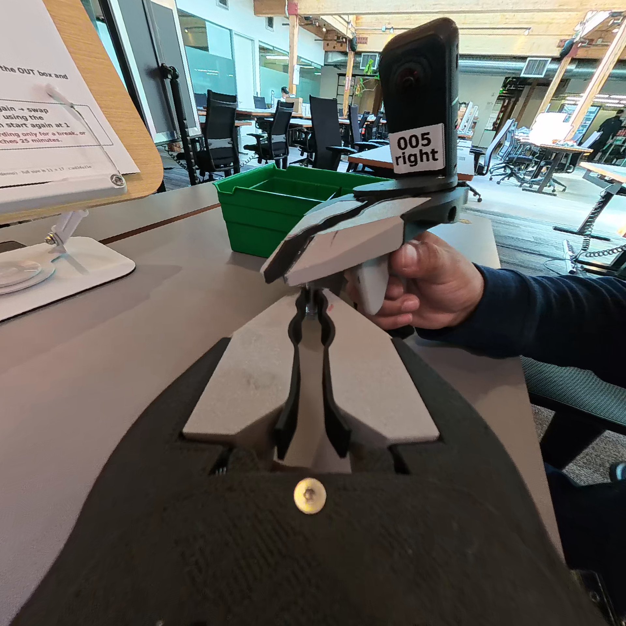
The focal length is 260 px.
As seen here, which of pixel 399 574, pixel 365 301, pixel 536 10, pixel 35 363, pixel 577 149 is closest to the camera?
pixel 399 574

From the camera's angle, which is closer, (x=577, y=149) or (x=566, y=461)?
(x=566, y=461)

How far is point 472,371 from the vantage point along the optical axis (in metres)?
0.26

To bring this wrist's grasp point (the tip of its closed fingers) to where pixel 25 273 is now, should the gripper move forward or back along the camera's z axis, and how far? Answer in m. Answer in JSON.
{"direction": "forward", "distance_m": 0.160}

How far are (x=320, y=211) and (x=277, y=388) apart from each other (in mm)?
125

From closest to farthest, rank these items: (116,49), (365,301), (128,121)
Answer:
1. (365,301)
2. (128,121)
3. (116,49)

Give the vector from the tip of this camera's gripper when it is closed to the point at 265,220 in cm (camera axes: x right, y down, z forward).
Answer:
(-6.7, -11.6, 21.7)

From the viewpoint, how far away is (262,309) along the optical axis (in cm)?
31.4

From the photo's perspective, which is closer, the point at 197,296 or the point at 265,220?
the point at 197,296

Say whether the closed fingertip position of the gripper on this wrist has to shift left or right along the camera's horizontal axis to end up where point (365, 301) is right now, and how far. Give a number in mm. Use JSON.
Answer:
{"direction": "right", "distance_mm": 30}

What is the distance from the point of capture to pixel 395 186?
182 mm

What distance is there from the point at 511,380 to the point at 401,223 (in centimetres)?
22.4

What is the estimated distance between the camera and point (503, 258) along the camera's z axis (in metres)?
2.41

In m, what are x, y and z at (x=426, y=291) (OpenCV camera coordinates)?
(0.089, -0.017, 0.207)

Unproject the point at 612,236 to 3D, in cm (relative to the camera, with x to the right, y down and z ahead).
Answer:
(351.2, -89.2, 307.7)

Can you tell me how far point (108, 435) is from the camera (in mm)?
186

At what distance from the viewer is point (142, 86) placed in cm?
66.3

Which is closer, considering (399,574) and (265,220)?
(399,574)

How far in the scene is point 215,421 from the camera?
6.7cm

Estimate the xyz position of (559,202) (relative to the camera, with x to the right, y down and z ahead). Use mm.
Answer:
(4003, -1799, 4268)

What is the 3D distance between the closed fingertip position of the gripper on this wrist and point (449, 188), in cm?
10.7

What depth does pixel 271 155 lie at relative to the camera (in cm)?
355.1

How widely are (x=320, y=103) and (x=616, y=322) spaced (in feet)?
8.14

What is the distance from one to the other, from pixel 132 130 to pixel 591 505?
0.62m

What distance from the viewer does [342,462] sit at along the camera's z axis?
18.3 cm

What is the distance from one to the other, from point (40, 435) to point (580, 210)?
5.83 m

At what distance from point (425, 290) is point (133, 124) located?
374mm
